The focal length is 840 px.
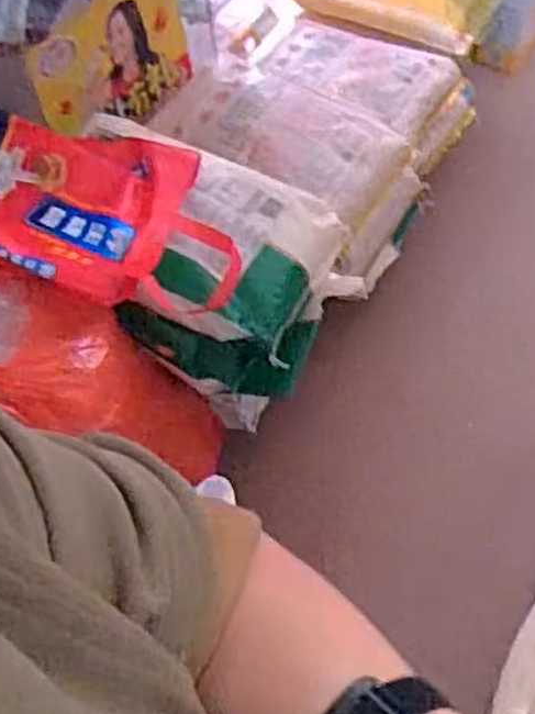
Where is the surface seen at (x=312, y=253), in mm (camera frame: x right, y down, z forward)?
(66, -155, 1226)

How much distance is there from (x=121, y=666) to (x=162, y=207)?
905 mm

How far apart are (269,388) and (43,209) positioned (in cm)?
39.2

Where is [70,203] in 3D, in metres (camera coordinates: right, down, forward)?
(-0.266, -0.209, 1.127)

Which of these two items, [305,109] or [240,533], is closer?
[240,533]

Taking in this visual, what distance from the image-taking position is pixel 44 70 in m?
1.326

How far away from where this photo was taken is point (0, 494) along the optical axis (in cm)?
25.8

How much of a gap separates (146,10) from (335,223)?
0.563 meters

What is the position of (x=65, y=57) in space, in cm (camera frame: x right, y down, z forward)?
(-33.4, -49.6, 136.0)

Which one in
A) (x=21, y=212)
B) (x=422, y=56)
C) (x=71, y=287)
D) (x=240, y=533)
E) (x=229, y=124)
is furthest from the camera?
(x=422, y=56)

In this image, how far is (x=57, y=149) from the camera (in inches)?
45.82

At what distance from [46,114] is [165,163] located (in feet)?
1.021

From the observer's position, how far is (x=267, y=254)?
1139 millimetres

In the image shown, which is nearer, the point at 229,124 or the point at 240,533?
the point at 240,533

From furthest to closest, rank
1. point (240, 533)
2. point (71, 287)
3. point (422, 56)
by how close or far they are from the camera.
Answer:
1. point (422, 56)
2. point (71, 287)
3. point (240, 533)

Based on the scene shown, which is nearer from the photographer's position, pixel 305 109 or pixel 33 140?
pixel 33 140

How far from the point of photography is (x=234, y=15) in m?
1.709

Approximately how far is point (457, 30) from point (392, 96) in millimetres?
275

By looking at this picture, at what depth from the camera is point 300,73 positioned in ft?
5.226

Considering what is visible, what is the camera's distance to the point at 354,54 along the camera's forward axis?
5.254 ft

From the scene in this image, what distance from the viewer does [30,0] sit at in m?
1.083

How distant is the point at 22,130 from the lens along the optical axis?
1.152 meters

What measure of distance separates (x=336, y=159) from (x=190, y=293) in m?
0.464
